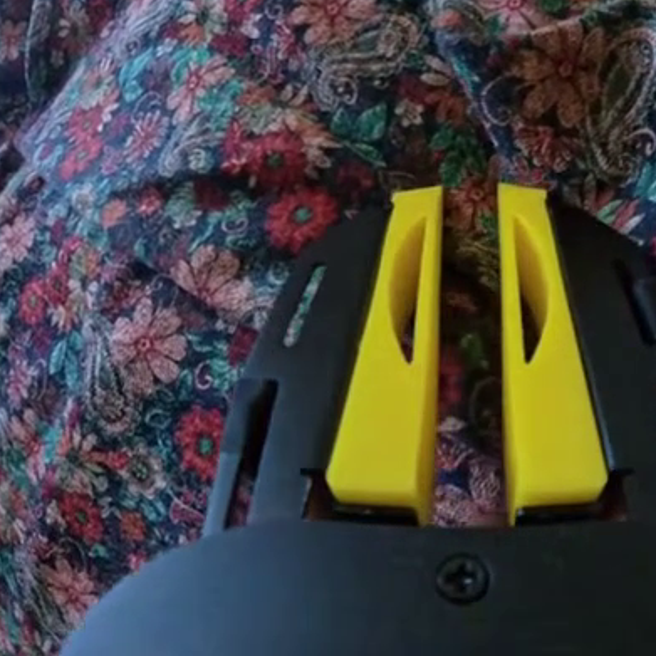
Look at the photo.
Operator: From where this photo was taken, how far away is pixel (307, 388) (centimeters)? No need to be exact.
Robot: 8 centimeters
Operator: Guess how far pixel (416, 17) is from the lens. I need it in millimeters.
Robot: 134 millimeters
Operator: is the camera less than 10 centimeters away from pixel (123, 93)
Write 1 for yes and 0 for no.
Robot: 0
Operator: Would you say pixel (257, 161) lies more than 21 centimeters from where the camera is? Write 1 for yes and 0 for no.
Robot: 0
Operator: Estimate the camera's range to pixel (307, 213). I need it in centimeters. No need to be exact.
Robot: 14 centimeters
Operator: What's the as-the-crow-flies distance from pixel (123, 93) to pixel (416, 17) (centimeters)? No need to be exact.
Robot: 14 centimeters
